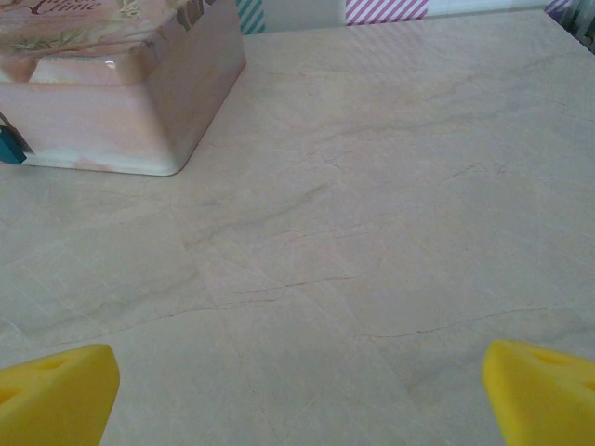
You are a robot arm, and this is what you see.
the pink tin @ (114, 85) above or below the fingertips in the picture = above
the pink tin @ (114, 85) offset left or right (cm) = 10.1 to the left
